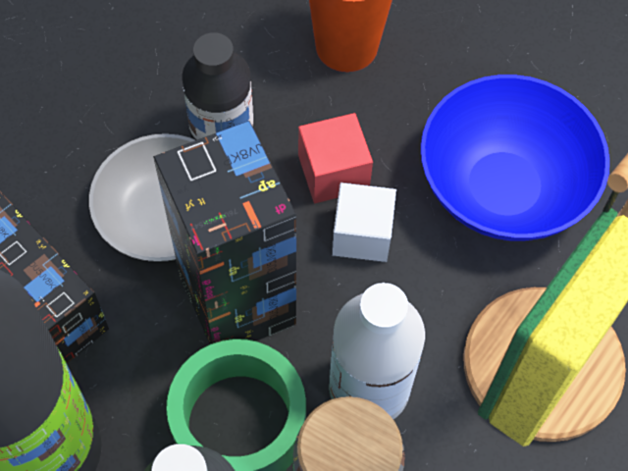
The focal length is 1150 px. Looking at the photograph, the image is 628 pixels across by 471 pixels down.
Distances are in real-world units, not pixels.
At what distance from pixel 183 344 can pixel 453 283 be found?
21.8 centimetres

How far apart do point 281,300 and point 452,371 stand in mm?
148

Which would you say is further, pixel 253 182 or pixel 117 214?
pixel 117 214

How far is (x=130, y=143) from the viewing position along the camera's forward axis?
36.71 inches

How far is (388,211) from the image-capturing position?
89.0 cm

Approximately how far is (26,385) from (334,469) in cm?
19.0

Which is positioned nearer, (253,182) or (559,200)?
(253,182)

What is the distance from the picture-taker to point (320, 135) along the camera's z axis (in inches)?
36.05

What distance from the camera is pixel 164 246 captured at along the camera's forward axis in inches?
36.07

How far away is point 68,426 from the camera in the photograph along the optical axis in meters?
0.740

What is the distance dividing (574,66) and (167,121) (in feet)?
1.176

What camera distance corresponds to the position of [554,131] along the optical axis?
95.1cm

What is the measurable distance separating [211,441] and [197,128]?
25.3 cm

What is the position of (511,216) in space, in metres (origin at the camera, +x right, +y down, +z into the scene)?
(0.161, -0.016, 0.935)

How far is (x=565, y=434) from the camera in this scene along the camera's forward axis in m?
0.846

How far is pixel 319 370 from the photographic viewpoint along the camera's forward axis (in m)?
0.878

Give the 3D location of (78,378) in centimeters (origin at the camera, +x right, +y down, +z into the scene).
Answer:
(-18.0, 10.9, 87.3)

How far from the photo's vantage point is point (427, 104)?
3.236ft

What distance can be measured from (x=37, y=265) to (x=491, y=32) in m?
0.452

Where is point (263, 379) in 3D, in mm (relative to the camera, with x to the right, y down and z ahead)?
(-38, 109, 869)
